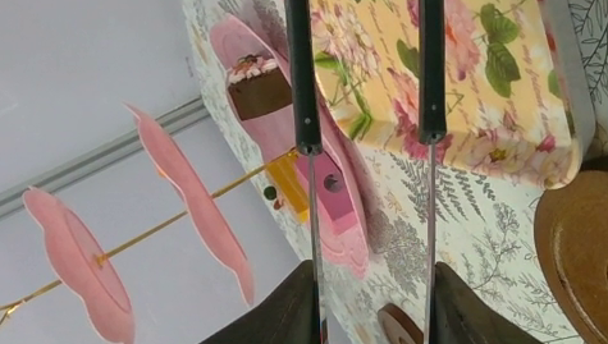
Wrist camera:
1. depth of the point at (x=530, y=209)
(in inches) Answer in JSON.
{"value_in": 9.3}
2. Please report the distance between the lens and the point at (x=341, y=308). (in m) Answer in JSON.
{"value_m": 0.816}
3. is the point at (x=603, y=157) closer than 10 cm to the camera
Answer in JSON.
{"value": false}
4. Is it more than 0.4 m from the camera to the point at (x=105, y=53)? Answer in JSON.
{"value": true}
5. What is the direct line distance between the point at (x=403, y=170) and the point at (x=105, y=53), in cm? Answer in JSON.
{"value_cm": 55.7}
